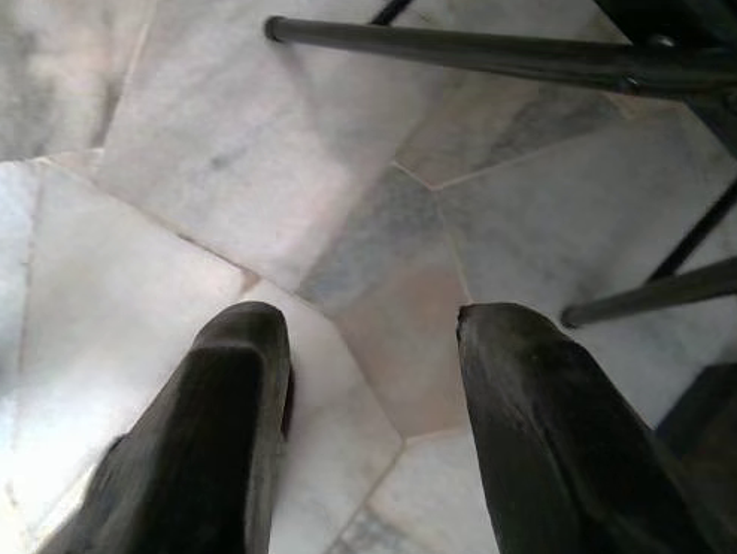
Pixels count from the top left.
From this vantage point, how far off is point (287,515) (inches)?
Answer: 24.8 inches
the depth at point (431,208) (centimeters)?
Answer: 64.7 centimeters
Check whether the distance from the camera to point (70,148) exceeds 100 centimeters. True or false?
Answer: false
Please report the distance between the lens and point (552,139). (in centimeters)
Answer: 66.3 centimeters
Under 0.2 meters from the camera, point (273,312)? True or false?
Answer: true
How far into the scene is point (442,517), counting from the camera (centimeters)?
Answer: 64.7 centimeters
